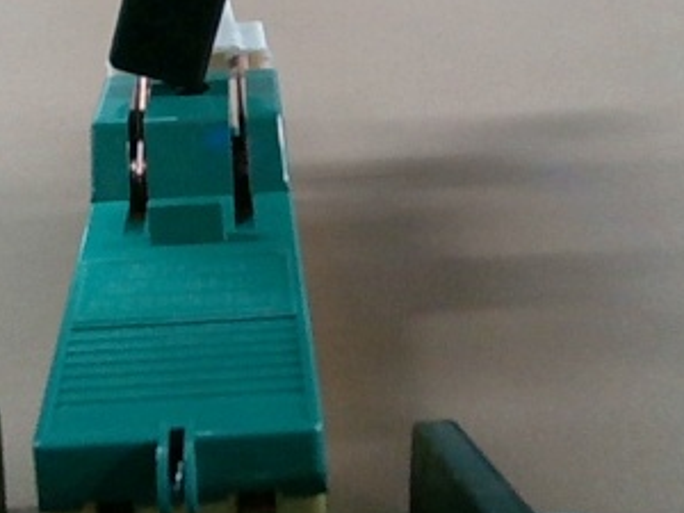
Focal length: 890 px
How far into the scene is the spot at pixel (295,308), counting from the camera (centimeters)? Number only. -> 15.5
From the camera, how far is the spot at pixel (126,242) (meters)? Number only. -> 0.172
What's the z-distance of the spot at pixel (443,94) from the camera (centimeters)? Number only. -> 31.2
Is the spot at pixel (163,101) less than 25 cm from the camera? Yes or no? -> Yes
